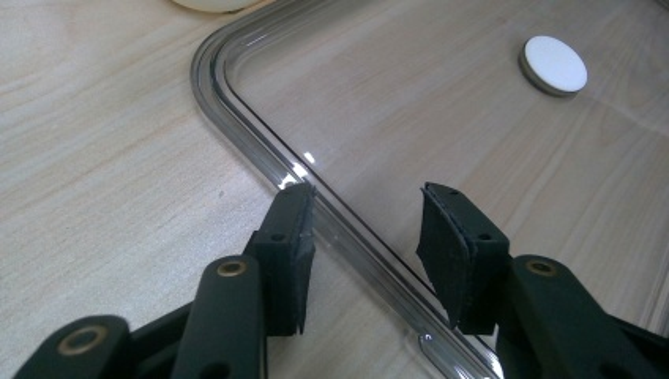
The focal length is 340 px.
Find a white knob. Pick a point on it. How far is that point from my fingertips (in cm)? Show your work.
Where the fingertips would meet: pixel (363, 212), depth ≈ 11.4 cm
White knob: pixel (554, 65), depth ≈ 17.3 cm
Forward = object depth − fingertip depth = 17.3 − 11.4 = 5.9 cm
Right of the fingertips ≈ 10.2 cm
Down from the fingertips ≈ -7.1 cm
Total distance = √(forward² + right² + down²) = √(5.9² + 10.2² + (-7.1)²) = 13.8 cm
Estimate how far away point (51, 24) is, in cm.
12.1
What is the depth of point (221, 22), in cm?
14.0
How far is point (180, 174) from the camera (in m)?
0.112
